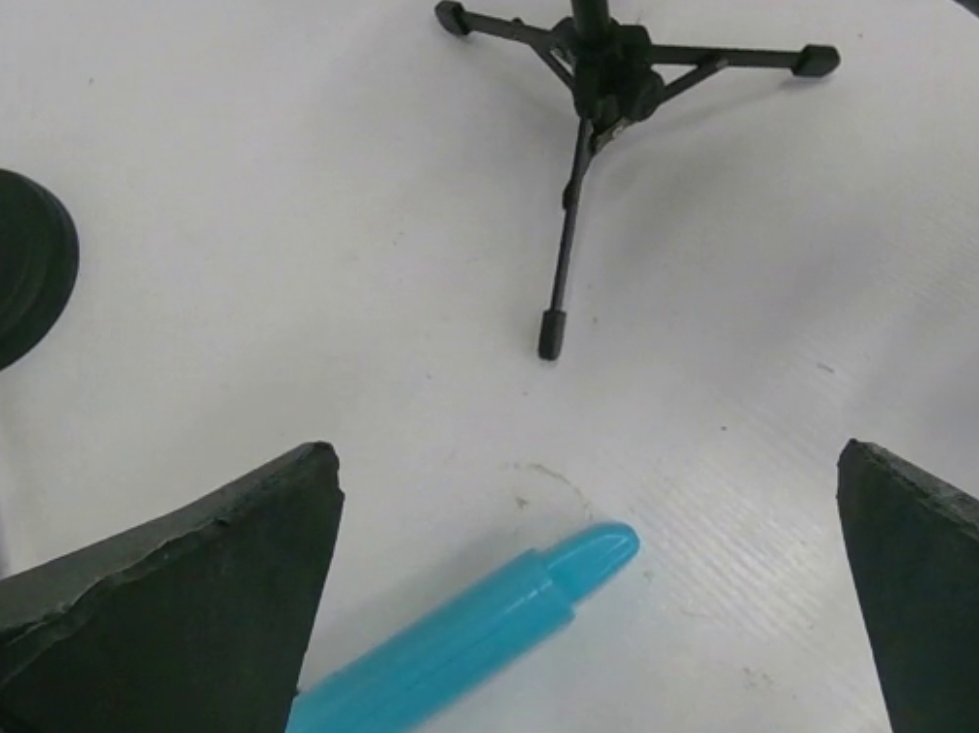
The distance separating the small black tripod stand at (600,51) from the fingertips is 25.5 cm.
